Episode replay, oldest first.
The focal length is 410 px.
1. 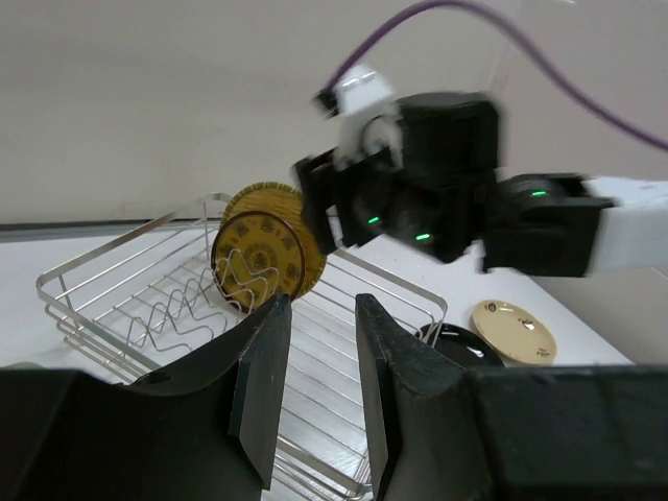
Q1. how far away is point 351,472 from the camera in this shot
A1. about 43.4 centimeters

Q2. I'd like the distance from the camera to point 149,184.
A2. about 70.3 centimeters

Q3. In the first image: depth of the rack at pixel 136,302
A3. about 56.9 centimeters

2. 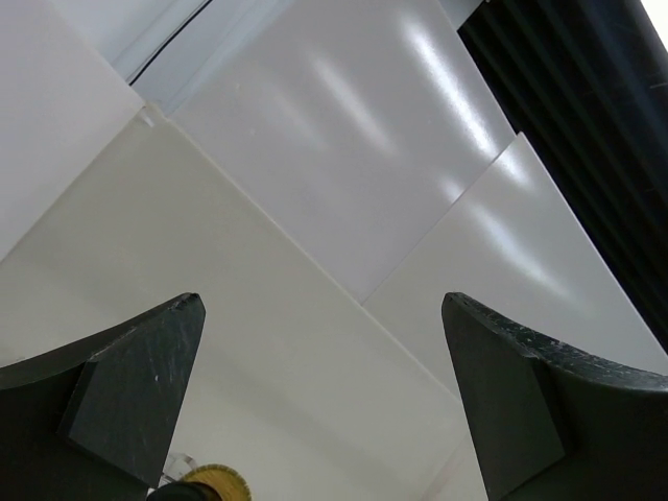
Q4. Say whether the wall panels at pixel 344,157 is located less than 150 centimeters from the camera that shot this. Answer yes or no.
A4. yes

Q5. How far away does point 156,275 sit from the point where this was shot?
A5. about 82.6 centimeters

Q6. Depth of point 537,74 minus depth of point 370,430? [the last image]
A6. about 83.0 centimeters

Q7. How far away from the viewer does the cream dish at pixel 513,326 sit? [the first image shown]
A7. about 73.2 centimeters

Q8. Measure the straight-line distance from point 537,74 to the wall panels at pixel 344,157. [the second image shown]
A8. about 143.5 centimeters

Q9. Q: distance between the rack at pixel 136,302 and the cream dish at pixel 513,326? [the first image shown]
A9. about 62.3 centimeters

